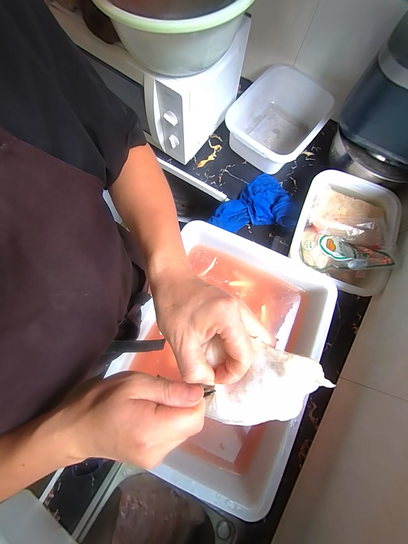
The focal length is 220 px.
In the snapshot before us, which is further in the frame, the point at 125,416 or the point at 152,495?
the point at 152,495

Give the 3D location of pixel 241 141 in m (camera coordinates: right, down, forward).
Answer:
(0.104, -0.374, 0.648)

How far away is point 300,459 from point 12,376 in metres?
0.580

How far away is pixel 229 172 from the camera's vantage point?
2.391ft

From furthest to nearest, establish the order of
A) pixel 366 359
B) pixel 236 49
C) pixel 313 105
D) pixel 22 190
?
pixel 313 105 > pixel 236 49 > pixel 366 359 > pixel 22 190

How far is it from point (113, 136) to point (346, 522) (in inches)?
26.58

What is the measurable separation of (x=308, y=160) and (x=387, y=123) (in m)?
0.253

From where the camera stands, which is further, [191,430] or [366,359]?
[366,359]

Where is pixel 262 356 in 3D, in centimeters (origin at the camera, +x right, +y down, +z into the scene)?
(4.8, 7.1, 19.0)

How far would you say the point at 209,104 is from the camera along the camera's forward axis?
643 mm

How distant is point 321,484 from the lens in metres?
0.434

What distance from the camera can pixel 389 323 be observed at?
0.477 meters

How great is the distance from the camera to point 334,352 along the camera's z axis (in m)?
0.588

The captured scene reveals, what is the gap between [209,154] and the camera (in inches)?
29.30

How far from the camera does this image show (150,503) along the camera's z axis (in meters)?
0.584

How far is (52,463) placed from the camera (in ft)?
0.624

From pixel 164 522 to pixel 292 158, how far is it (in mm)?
1021

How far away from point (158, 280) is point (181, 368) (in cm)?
8.4

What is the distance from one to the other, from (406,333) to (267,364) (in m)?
0.418

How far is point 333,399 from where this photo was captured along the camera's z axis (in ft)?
1.641

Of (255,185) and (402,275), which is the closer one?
(402,275)

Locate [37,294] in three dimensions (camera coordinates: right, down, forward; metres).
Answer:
(-0.151, 0.020, 0.196)

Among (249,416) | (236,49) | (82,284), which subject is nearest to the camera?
(249,416)
